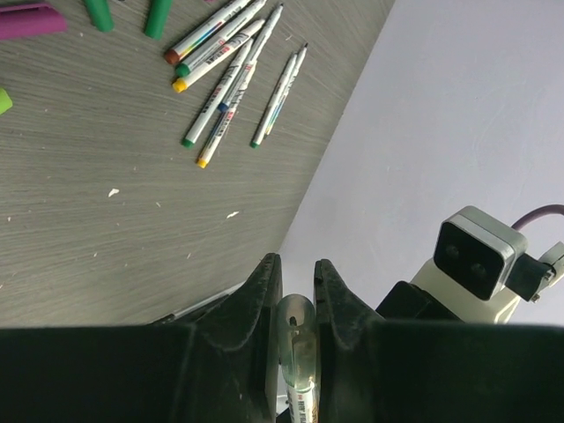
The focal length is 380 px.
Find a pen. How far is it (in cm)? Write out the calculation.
Pixel: (281, 84)
Opposite edges: (254, 147), (296, 53)
Span in the image = √((296 - 254)² + (147 - 53)²) = 103 px
Actual span ≈ 12.9 cm
Depth = focal length × actual span / span in the image = 380 × 12.9 / 103 = 47.6 cm
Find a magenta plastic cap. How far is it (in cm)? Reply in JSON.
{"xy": [9, 22], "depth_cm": 19.3}
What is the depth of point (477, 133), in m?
0.711
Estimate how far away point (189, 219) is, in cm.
45.7
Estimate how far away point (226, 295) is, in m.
0.683
